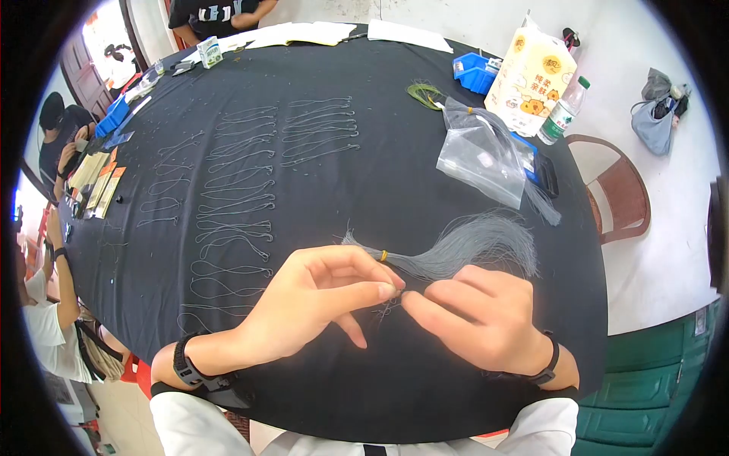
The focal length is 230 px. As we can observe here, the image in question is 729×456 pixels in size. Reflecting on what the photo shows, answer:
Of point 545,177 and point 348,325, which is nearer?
point 348,325

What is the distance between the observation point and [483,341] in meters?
0.12

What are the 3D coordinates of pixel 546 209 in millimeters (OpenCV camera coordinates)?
(333, -48, 352)

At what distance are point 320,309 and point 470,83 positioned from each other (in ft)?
1.97

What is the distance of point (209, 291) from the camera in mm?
252

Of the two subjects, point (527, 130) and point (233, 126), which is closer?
point (233, 126)

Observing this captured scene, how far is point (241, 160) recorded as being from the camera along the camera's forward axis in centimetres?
33.4

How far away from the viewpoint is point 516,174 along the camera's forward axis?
0.34 metres

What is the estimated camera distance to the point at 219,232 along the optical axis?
28.3cm

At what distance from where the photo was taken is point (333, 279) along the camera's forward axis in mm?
190

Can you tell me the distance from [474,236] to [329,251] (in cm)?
24.5

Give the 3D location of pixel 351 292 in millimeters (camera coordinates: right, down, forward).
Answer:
(-12, 36, 143)

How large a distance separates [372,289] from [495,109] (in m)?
0.50

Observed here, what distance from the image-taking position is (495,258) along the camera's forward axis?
31.5cm

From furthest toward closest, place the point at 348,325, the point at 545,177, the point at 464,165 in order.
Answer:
the point at 545,177 → the point at 464,165 → the point at 348,325

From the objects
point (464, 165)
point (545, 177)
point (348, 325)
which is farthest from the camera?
point (545, 177)

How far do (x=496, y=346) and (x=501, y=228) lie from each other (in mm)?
268

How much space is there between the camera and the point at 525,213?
35.1cm

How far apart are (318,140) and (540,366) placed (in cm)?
43.5

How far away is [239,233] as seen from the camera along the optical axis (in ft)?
0.94

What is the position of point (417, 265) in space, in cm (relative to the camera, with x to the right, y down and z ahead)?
(6.0, 3.9, 29.7)

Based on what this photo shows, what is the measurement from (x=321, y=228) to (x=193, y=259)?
0.647 ft
